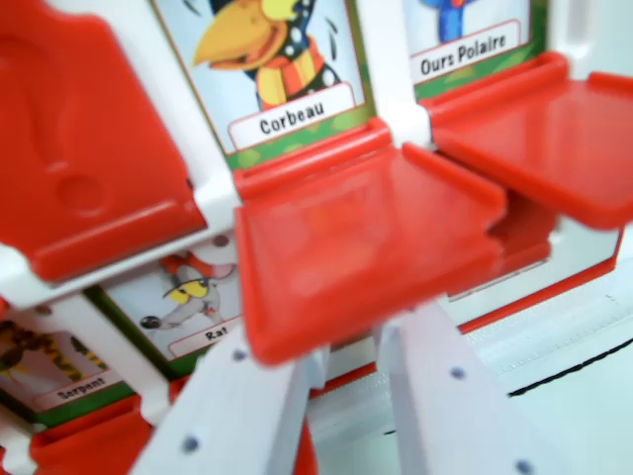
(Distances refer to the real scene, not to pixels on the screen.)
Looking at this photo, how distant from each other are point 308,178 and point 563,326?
3.39 inches

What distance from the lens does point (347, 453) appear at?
99 millimetres

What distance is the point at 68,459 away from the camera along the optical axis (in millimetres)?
70

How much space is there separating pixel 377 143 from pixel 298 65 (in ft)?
0.056

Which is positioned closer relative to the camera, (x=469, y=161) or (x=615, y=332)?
(x=469, y=161)

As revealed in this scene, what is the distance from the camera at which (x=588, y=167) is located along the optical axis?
0.036m

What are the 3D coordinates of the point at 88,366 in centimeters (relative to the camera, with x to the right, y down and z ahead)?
(-4.8, 3.0, 7.2)

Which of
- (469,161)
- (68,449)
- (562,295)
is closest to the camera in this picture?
(469,161)

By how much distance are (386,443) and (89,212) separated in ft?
0.320

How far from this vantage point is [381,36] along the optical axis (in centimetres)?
5.1

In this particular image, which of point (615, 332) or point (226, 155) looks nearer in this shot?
point (226, 155)

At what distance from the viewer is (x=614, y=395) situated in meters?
0.099

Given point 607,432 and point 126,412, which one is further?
point 607,432

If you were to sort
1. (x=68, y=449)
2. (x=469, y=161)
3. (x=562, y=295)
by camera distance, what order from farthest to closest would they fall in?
(x=562, y=295), (x=68, y=449), (x=469, y=161)

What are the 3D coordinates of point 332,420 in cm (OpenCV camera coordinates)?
(0.4, 5.1, 9.0)

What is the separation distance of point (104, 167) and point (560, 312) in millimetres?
109

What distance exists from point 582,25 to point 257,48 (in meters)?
0.053

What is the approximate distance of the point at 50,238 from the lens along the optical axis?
49 mm

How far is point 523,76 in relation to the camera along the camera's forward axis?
0.057 metres

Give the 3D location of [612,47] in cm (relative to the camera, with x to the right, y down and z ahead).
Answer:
(5.1, -3.1, 5.8)

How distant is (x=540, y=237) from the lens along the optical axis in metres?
0.076

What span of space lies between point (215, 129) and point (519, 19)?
0.054 metres

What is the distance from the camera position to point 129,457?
6.8 cm
